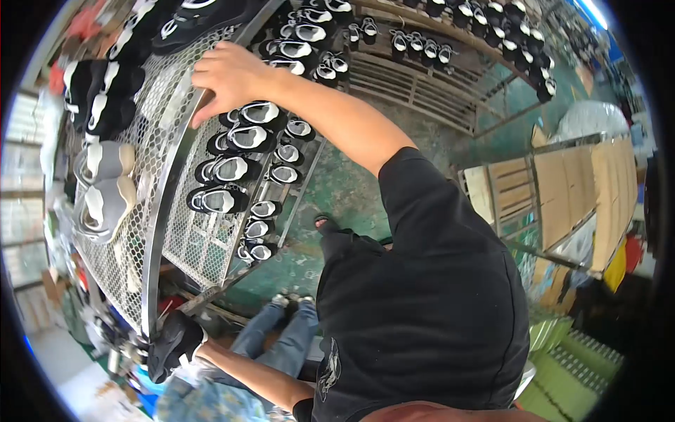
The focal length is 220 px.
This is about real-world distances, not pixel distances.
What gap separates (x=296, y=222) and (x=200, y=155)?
0.90 metres

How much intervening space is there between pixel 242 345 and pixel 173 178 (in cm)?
108.9

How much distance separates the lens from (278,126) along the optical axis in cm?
58.6

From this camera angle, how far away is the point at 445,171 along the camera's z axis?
4.716 feet

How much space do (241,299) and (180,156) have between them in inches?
62.66

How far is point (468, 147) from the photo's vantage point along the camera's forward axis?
1.41m

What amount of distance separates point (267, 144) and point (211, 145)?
18.7cm

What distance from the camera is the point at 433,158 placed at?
1.44 meters

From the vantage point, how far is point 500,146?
4.439 ft

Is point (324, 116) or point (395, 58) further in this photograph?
point (395, 58)

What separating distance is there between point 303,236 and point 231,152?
1.00 m

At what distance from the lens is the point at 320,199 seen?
150.9 centimetres

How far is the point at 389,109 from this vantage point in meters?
1.43

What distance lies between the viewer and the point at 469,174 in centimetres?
130.4

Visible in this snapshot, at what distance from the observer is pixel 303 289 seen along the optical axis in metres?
1.50

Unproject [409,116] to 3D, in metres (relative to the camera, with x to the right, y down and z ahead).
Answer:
(0.579, -0.641, 1.423)

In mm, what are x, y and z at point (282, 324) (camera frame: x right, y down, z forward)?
(-324, 804, 1268)

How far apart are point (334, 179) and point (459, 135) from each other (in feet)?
3.27

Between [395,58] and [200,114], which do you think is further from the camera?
[395,58]

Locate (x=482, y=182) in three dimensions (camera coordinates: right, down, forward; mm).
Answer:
(1121, -156, 1304)
